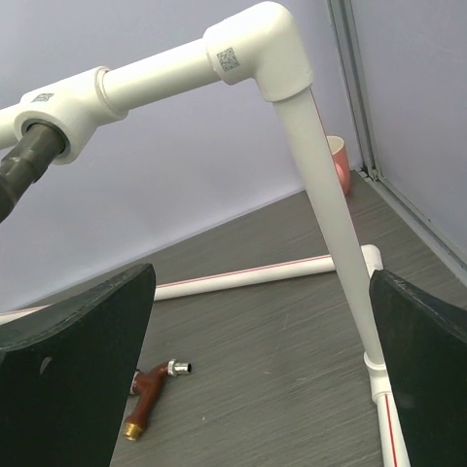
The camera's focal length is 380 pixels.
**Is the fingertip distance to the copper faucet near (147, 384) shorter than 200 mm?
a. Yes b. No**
b

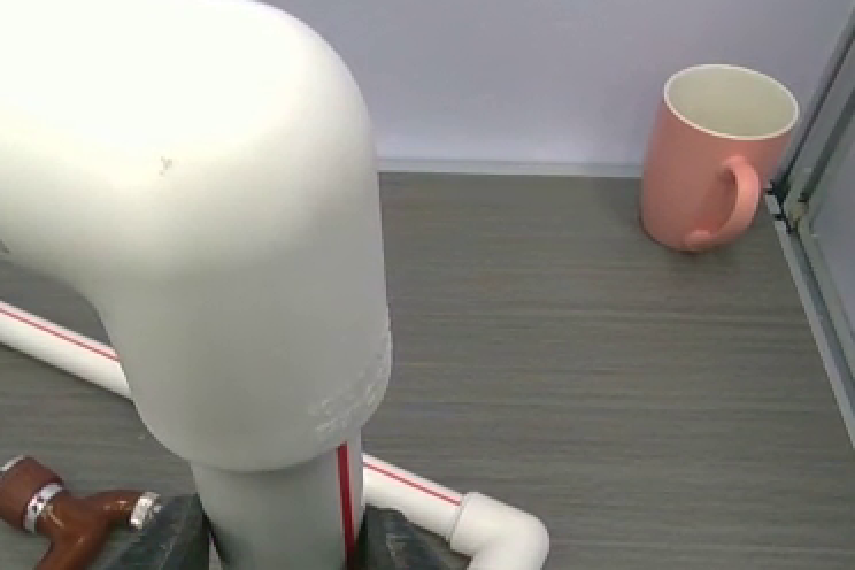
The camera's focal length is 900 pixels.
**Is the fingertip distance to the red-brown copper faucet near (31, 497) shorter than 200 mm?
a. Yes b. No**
b

